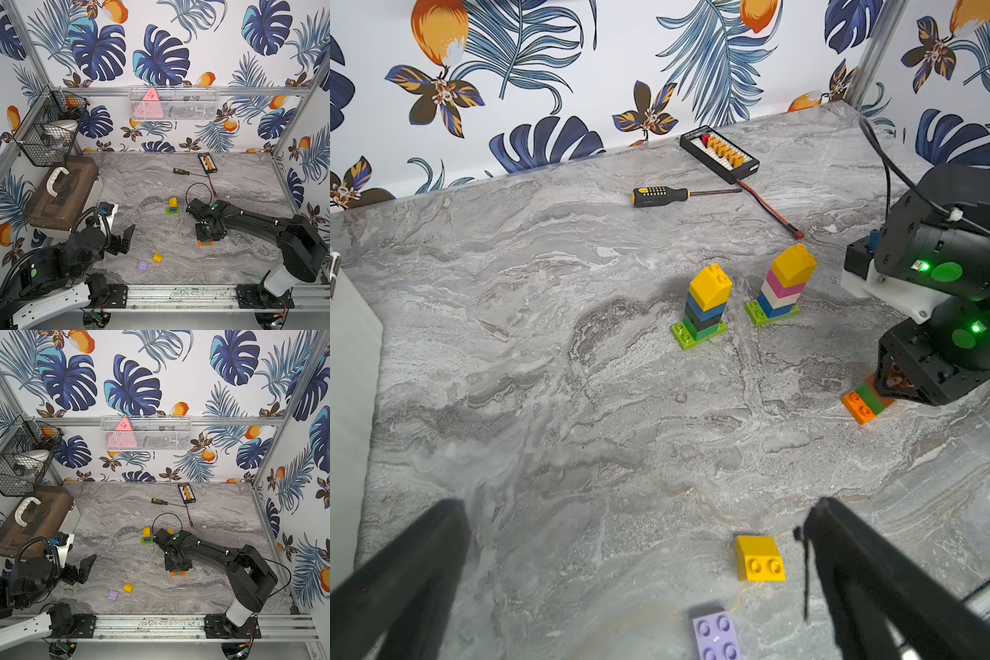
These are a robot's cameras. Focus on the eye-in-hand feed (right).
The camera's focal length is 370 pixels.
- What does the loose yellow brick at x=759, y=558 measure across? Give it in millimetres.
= 38
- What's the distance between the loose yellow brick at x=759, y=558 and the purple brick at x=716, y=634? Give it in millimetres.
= 62
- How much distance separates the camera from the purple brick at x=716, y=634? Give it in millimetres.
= 287
